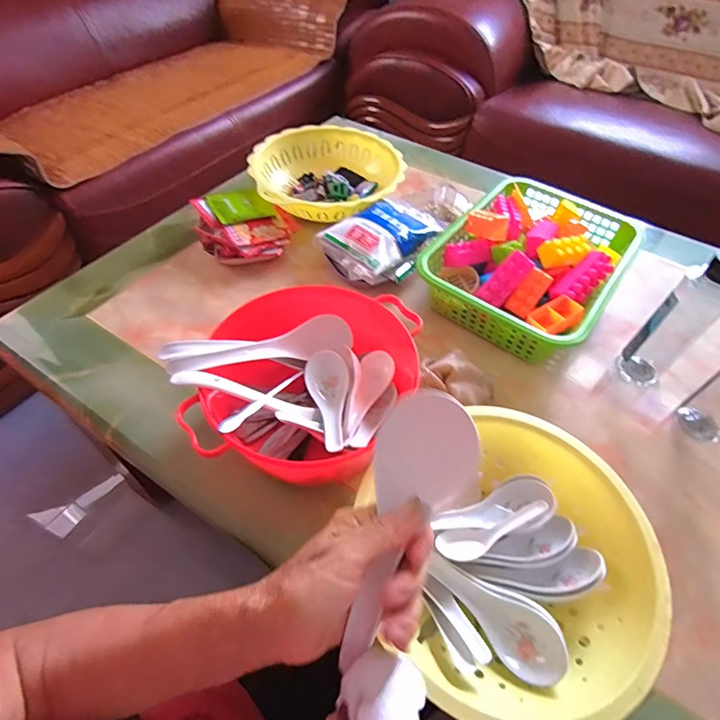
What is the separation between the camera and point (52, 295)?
2.036ft

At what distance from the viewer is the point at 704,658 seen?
38.0 centimetres

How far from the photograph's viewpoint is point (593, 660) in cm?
34.9

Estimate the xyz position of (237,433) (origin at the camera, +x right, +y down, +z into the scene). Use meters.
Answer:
(-0.131, 0.079, 0.475)

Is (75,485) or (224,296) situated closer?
(224,296)

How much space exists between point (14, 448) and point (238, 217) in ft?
2.87

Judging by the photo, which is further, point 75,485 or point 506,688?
point 75,485

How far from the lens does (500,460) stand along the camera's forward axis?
1.537ft

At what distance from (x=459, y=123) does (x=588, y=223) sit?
2.471 ft

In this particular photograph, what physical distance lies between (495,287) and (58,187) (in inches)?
35.28

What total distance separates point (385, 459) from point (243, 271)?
17.29 inches

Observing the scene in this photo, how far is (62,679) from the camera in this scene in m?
0.27

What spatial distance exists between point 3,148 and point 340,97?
941 millimetres

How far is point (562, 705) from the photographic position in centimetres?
32.0

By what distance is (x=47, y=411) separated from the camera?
110.5cm

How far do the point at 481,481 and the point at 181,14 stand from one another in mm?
1746

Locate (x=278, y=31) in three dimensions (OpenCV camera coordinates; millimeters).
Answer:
(-265, -1061, 1438)

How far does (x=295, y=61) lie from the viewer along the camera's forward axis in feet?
4.38

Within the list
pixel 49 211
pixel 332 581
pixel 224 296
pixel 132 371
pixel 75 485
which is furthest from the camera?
pixel 75 485

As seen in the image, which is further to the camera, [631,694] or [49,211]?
[49,211]

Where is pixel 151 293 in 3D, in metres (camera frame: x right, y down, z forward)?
(-0.291, -0.093, 0.621)

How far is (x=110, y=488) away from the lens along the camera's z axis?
1088 millimetres

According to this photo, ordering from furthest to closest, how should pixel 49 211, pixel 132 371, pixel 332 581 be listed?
pixel 49 211
pixel 132 371
pixel 332 581
